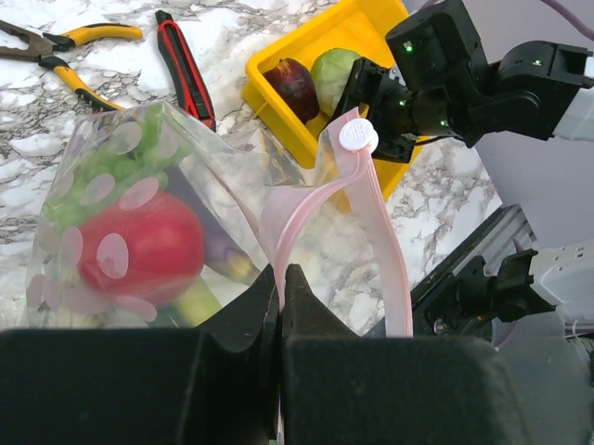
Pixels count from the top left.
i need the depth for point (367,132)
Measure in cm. 15.6
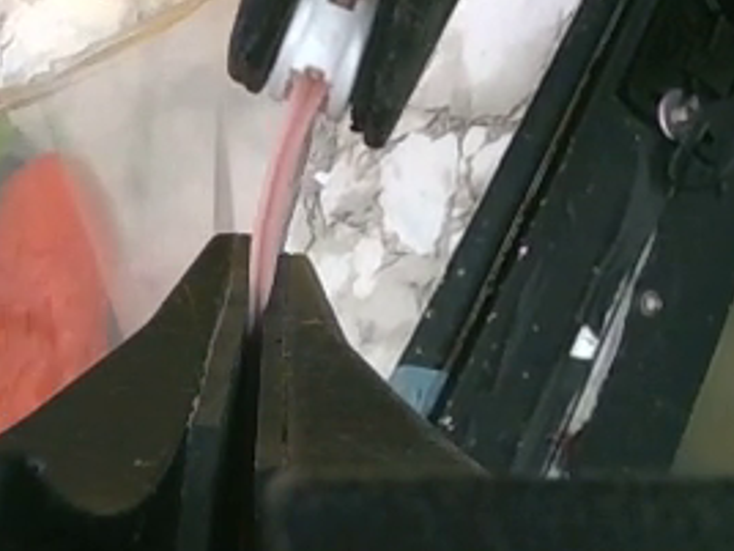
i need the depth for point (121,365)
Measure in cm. 9.9
